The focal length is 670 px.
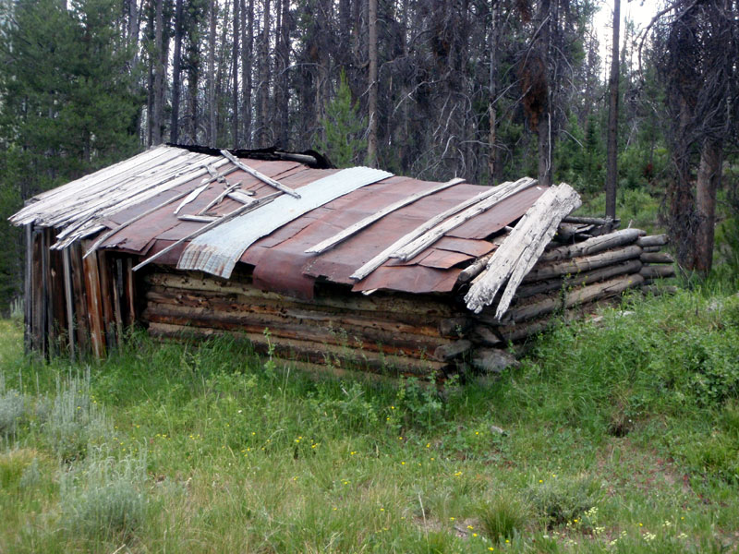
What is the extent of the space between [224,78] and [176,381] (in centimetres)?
3155

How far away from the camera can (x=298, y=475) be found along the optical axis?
485cm

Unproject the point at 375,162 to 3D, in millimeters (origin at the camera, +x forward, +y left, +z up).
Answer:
(16453, -148, 2808)

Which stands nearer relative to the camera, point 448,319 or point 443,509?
point 443,509

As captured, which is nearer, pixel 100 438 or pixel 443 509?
pixel 443 509

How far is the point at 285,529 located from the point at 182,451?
1639mm

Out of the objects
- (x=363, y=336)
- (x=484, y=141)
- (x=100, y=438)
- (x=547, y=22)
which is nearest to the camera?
(x=100, y=438)

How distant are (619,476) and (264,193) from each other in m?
5.88

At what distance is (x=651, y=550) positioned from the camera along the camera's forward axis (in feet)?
11.8

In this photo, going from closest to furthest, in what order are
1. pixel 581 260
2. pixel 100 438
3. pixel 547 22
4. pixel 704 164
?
1. pixel 100 438
2. pixel 581 260
3. pixel 704 164
4. pixel 547 22

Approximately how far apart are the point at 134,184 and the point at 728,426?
8067 mm

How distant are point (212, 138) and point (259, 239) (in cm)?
2028

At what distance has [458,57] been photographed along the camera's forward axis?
54.0ft

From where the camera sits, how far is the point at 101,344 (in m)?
8.53

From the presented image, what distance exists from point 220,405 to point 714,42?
895cm

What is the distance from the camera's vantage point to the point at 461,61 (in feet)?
53.3

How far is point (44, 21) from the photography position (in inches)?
794

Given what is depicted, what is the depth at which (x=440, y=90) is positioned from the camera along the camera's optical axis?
690 inches

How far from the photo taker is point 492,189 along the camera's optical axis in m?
8.35

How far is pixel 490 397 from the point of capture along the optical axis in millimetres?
6164

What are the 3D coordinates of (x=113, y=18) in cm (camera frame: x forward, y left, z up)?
(2111, 810, 818)

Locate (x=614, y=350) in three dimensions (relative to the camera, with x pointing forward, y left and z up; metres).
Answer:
(6.45, -2.36, -0.71)
